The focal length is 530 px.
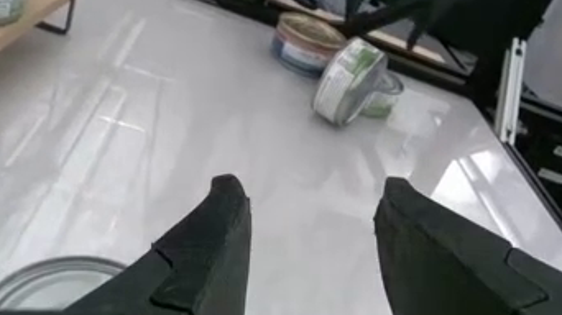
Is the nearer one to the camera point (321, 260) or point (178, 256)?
point (178, 256)

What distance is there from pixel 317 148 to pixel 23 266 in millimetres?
294

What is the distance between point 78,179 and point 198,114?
149 millimetres

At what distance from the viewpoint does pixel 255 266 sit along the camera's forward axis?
1.154 ft

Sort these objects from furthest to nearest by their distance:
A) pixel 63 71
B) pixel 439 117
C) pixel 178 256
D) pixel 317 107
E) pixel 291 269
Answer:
pixel 439 117
pixel 317 107
pixel 63 71
pixel 291 269
pixel 178 256

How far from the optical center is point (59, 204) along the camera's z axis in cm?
32.9

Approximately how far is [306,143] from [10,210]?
277mm

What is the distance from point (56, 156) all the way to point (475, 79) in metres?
0.66

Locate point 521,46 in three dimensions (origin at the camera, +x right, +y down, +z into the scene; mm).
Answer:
(354, -164, 784)

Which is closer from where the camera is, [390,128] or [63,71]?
[63,71]

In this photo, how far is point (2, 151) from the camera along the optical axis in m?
0.34

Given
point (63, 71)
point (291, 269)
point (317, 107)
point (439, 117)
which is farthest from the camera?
point (439, 117)

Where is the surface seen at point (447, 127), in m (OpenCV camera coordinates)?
(0.213, -0.040, 0.687)

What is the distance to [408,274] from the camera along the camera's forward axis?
0.09m

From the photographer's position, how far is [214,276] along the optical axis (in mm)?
68

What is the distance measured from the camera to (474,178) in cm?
59.5

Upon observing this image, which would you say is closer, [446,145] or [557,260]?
[557,260]

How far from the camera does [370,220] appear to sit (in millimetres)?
446

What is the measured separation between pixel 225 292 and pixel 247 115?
0.44m

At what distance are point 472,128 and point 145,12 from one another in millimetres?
452

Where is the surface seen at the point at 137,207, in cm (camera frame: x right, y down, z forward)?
(-9.6, 3.3, 35.3)

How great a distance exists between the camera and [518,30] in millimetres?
788

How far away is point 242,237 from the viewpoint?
9.0cm
